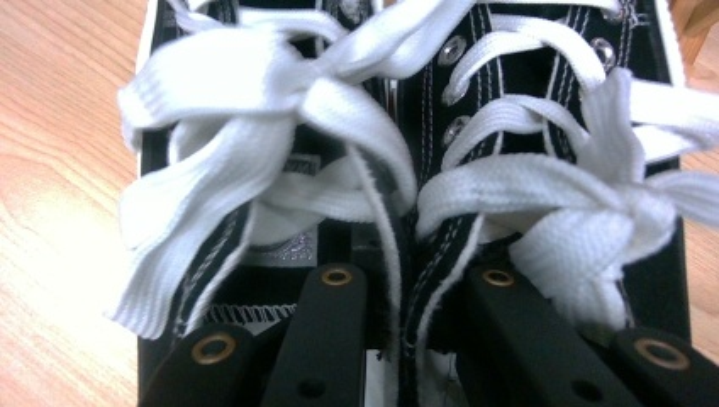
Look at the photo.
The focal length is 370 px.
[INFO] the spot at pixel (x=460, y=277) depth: 8 centimetres
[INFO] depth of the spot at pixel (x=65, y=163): 14 centimetres
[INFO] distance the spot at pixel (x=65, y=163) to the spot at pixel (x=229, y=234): 11 centimetres
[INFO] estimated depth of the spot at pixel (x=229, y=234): 9 centimetres
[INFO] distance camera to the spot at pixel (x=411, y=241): 9 centimetres
